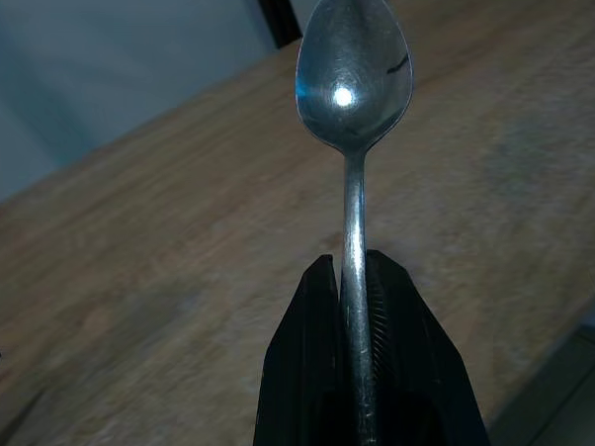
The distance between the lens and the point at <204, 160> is 0.42 m.
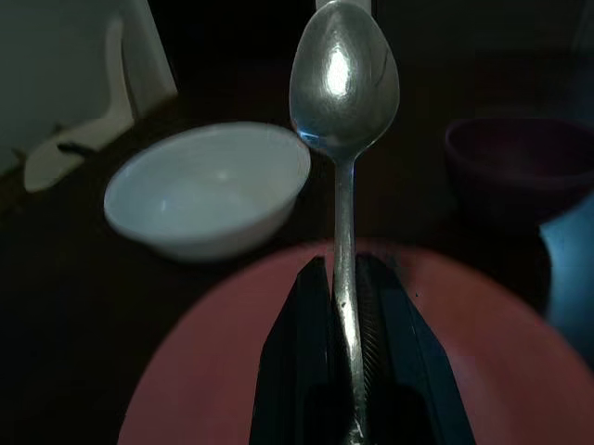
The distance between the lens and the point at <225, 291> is 0.21 m.
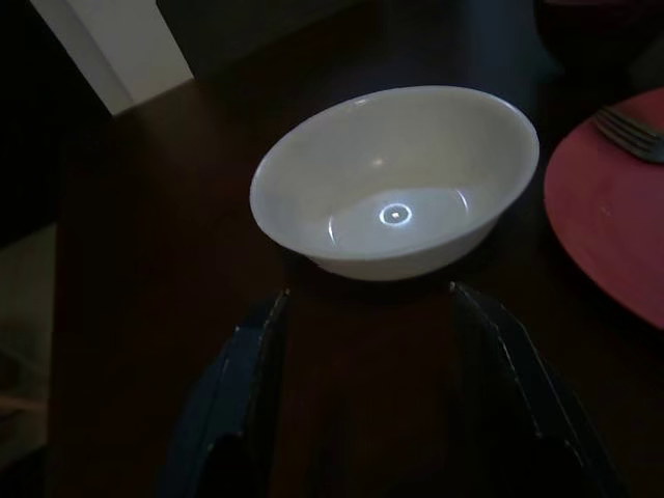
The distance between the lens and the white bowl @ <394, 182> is 0.28 m.
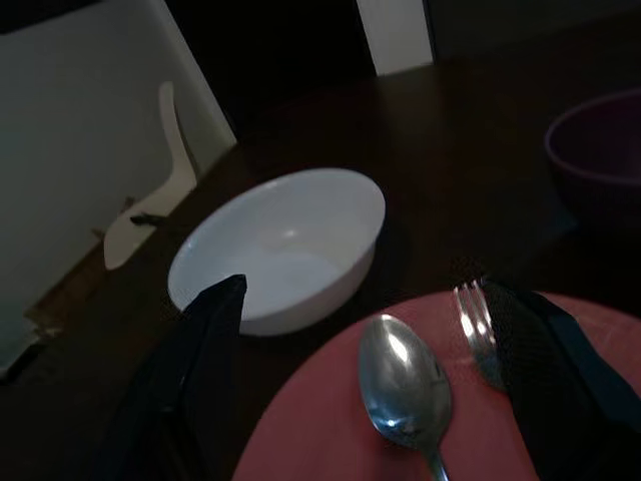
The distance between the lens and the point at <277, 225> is 0.32 m.
